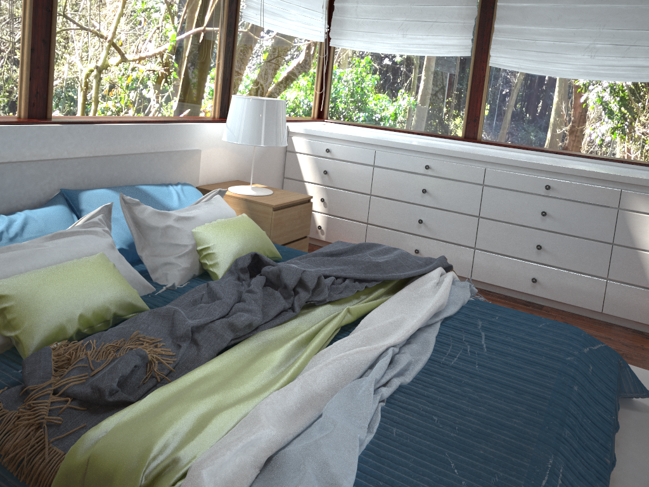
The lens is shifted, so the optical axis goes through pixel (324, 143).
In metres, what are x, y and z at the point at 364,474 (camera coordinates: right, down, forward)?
(0.09, 0.79, 1.32)

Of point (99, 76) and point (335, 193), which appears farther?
point (335, 193)

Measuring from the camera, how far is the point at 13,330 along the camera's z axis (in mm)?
1682

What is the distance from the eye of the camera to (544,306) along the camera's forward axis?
3427mm

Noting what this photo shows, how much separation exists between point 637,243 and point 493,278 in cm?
86

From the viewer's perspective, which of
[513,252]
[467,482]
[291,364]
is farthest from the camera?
[513,252]

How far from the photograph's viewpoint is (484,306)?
2492 mm

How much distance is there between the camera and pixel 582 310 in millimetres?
3336

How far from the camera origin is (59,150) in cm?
261

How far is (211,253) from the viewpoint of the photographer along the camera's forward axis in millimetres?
2475

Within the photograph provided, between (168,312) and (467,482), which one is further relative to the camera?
(168,312)

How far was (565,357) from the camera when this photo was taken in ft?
6.78

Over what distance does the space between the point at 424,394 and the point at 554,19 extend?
3.06 metres

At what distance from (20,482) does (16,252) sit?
2.85ft

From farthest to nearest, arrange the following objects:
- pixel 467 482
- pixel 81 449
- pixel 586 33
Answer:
pixel 586 33 > pixel 467 482 > pixel 81 449

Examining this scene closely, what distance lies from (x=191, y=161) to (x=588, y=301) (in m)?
2.52

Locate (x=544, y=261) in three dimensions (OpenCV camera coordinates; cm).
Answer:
(135, 73, 340)

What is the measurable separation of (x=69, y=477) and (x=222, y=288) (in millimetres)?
839

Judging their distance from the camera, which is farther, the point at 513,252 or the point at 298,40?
the point at 298,40

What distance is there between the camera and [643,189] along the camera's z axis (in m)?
3.15

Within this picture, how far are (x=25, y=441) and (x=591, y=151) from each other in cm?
371

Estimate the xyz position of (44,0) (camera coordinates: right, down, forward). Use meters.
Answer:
(-1.31, -0.67, 2.59)

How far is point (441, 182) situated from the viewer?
3.71m
